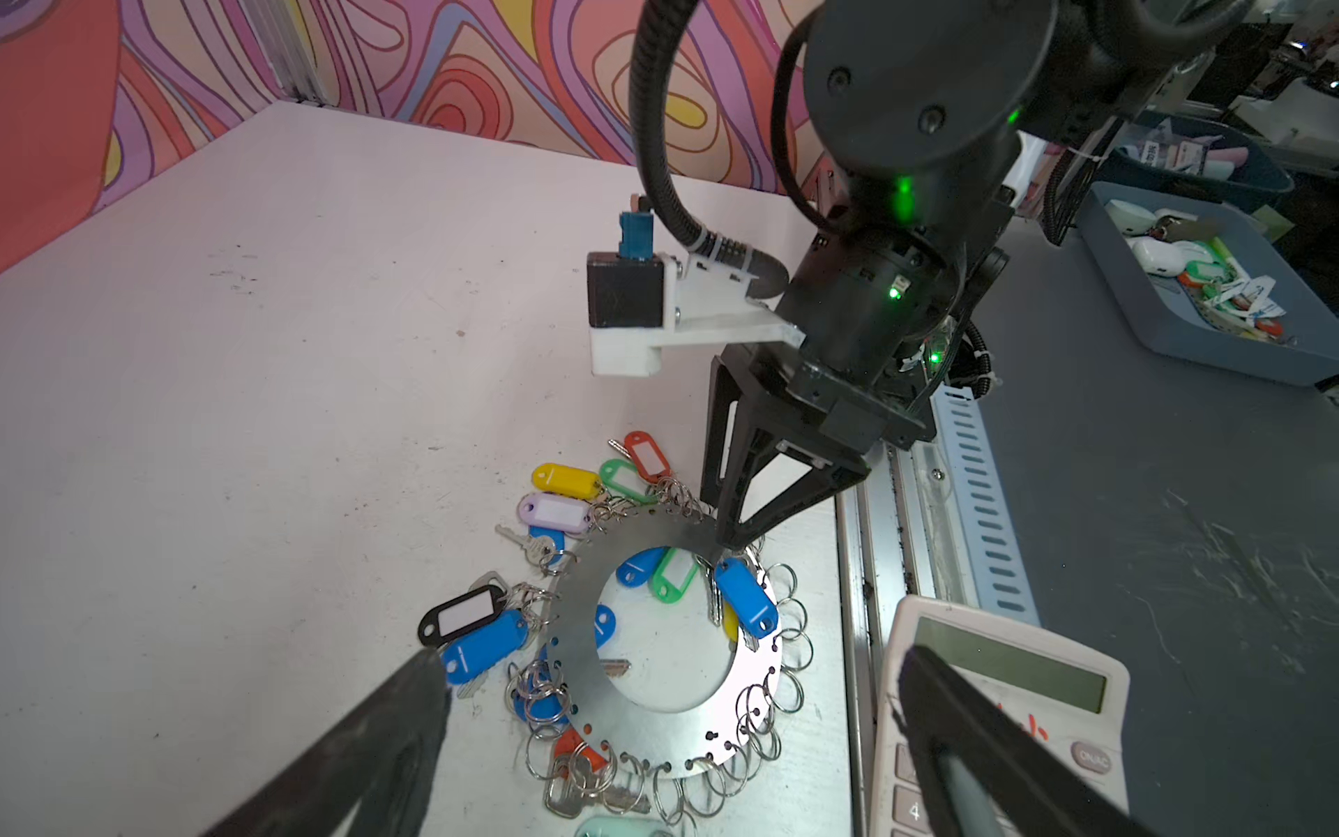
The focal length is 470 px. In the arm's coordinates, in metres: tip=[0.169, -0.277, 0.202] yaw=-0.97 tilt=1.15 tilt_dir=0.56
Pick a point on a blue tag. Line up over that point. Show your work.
Blue tag: at (634, 570)
Going straight down, the gripper lands at: (636, 766)
Gap right in the image ≈ -0.005 m
Gap up in the image ≈ 0.094 m
Image right, in the arm's axes = (cos(yaw), sin(yaw)) = (cos(-0.97), sin(-0.97)) = (0.565, -0.825)
Image up, in the arm's axes = (-sin(yaw), cos(yaw)) = (0.825, 0.565)
Move = gap right × image right + gap up × image up = -0.005 × (0.565, -0.825) + 0.094 × (0.825, 0.565) = (0.075, 0.057) m
Target = tip + move = (0.169, -0.277) + (0.075, 0.057) = (0.244, -0.220) m
Length of the move = √(0.075² + 0.057²) = 0.094 m
Lined up already (within 0.02 m)? 0.094 ≥ 0.02, so no
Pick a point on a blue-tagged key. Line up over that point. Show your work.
Blue-tagged key: at (746, 597)
Going straight down, the gripper lands at: (636, 766)
Gap right in the image ≈ 0.063 m
Gap up in the image ≈ 0.078 m
Image right, in the arm's axes = (cos(yaw), sin(yaw)) = (cos(-0.97), sin(-0.97)) = (0.565, -0.825)
Image up, in the arm's axes = (-sin(yaw), cos(yaw)) = (0.825, 0.565)
Move = gap right × image right + gap up × image up = 0.063 × (0.565, -0.825) + 0.078 × (0.825, 0.565) = (0.100, -0.008) m
Target = tip + move = (0.169, -0.277) + (0.100, -0.008) = (0.269, -0.285) m
Length of the move = √(0.100² + (-0.008)²) = 0.100 m
Lined up already (within 0.02 m)? 0.100 ≥ 0.02, so no
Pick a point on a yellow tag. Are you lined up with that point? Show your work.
Yellow tag: at (565, 480)
Going straight down, the gripper lands at: (636, 766)
Gap right in the image ≈ -0.056 m
Gap up in the image ≈ 0.152 m
Image right, in the arm's axes = (cos(yaw), sin(yaw)) = (cos(-0.97), sin(-0.97)) = (0.565, -0.825)
Image up, in the arm's axes = (-sin(yaw), cos(yaw)) = (0.825, 0.565)
Move = gap right × image right + gap up × image up = -0.056 × (0.565, -0.825) + 0.152 × (0.825, 0.565) = (0.094, 0.132) m
Target = tip + move = (0.169, -0.277) + (0.094, 0.132) = (0.263, -0.145) m
Length of the move = √(0.094² + 0.132²) = 0.162 m
Lined up (within 0.02 m)? 0.162 ≥ 0.02, so no
